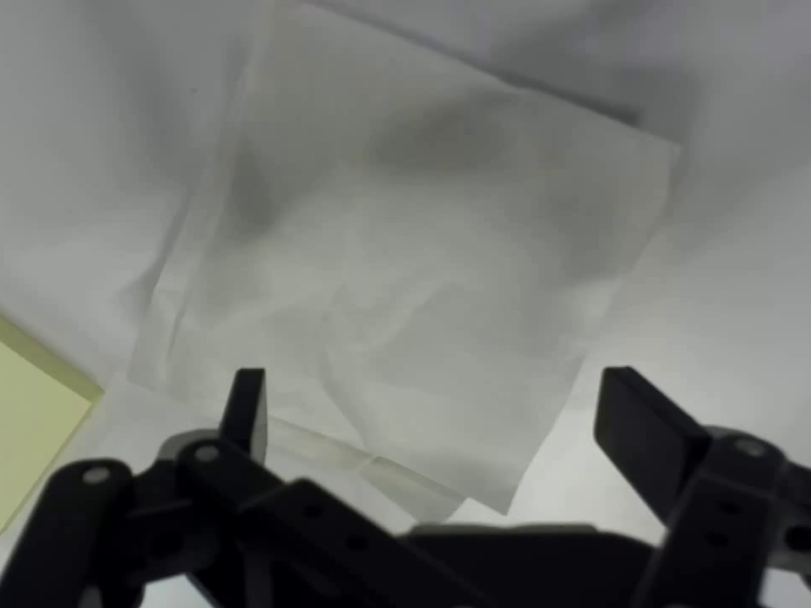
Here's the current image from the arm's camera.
Q1. would the creased white paper sheet at column 426, row 209 be more than 20 centimetres across
Return a boolean.
A1. False

